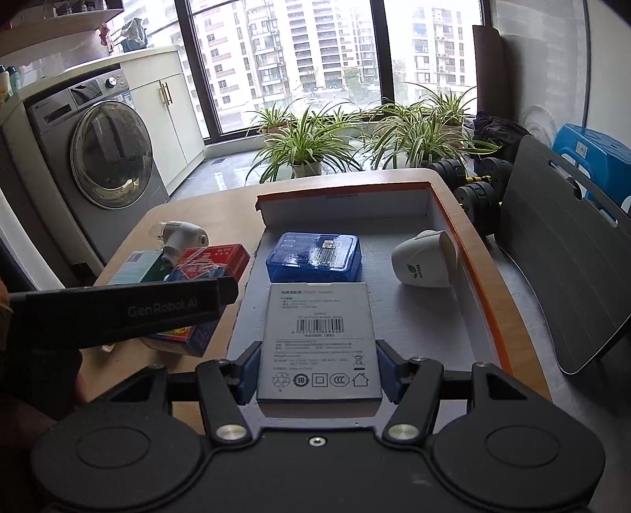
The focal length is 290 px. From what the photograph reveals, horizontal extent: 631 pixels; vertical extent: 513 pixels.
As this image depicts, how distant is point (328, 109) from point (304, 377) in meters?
1.660

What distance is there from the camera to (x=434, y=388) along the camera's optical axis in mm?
72

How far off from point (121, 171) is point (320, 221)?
1.084 m

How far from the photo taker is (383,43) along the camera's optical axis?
4.178ft

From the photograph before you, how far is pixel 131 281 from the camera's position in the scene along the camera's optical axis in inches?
12.16

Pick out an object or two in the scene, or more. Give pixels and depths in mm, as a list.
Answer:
- blue case [314,257]: 278 mm
- white adapter box [318,339]: 125 mm

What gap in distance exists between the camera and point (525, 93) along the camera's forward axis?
98.8 cm

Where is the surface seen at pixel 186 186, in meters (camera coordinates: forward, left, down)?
(1.521, 0.754, -0.521)

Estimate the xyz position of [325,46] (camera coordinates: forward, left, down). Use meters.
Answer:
(1.343, -0.045, -1.360)

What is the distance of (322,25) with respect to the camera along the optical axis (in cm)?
124.8

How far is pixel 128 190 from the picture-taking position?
39.39 inches

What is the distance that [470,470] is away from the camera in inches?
1.60

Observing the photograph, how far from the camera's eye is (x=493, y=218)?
773mm

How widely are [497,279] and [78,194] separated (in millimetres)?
1221

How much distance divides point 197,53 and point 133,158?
37.87 inches

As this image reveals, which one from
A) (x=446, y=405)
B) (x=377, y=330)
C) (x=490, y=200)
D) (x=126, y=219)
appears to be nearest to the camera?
(x=446, y=405)

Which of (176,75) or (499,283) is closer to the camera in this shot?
(499,283)
